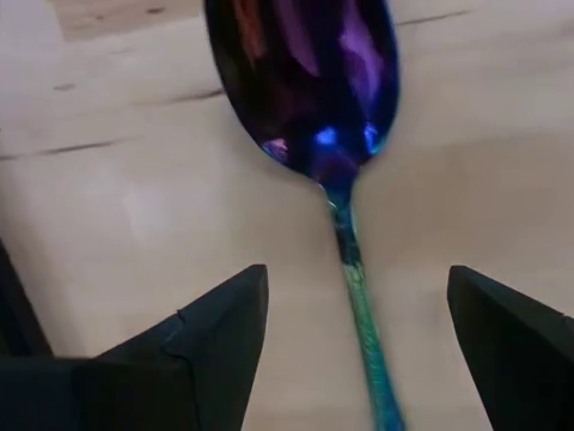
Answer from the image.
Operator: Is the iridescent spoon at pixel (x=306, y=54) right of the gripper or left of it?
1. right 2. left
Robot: 2
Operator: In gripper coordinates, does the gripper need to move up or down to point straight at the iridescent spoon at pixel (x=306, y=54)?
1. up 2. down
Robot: 1
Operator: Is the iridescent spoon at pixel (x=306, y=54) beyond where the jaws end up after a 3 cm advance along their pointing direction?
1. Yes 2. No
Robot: 2
